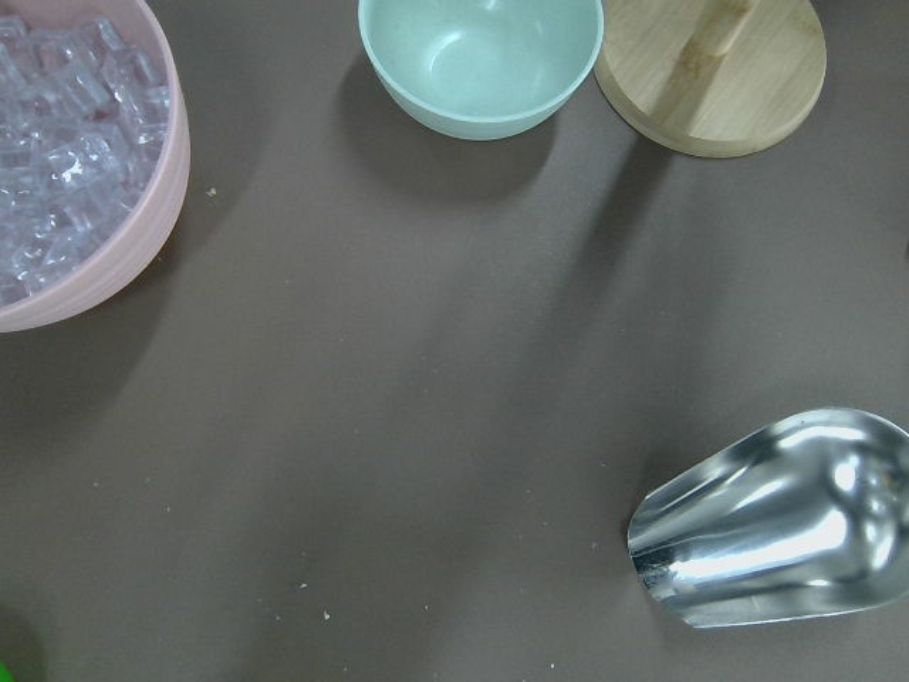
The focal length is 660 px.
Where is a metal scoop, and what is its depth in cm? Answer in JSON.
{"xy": [776, 520], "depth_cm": 33.8}
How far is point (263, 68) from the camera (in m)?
0.41
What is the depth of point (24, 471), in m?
0.35
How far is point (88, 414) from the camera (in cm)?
35.8
